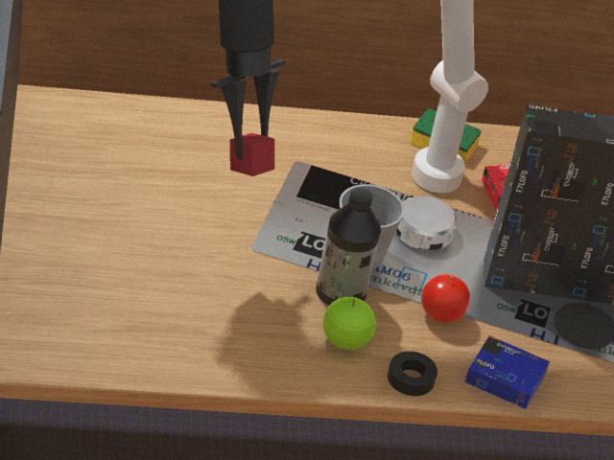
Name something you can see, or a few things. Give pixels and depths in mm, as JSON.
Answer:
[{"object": "block", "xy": [253, 154], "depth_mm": 2491}, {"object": "can", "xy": [427, 223], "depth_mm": 2700}]

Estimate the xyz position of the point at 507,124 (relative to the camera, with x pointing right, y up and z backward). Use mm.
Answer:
(333, 175, -3187)

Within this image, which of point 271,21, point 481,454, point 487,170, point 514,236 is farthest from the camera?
point 481,454

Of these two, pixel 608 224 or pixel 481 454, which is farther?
pixel 481 454

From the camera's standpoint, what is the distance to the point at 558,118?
2519 mm

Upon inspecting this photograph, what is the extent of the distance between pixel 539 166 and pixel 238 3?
45.4 cm

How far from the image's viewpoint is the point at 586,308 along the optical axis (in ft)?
8.732

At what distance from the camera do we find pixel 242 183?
2764mm

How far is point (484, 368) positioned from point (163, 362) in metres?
0.418

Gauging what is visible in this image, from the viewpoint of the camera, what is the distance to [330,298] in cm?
258.8

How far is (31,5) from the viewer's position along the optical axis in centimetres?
298.3

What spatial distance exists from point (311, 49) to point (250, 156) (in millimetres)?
609

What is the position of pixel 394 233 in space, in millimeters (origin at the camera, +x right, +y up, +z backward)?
(120, -5, -2631)

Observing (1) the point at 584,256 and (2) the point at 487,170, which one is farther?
(2) the point at 487,170

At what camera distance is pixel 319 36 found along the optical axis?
10.008 feet

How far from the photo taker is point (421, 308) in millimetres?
2621

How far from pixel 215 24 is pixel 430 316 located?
2.271ft

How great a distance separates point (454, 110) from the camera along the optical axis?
272.6 centimetres
